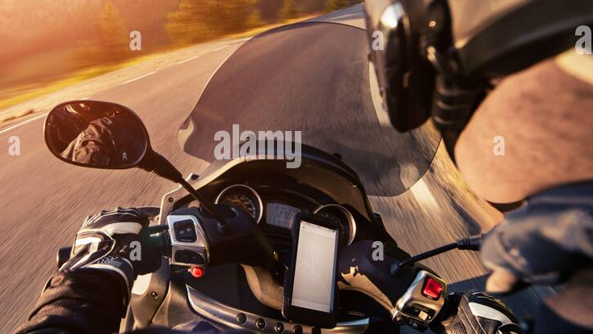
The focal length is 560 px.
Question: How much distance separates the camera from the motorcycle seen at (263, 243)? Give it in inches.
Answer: 36.3

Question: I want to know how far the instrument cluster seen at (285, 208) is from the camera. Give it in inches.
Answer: 41.1

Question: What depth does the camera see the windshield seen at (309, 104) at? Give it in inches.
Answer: 41.9

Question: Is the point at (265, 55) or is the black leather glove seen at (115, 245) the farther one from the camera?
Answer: point at (265, 55)

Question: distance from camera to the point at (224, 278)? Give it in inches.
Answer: 38.4

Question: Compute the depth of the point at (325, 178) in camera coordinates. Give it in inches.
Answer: 40.4

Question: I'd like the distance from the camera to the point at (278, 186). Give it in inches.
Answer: 41.2

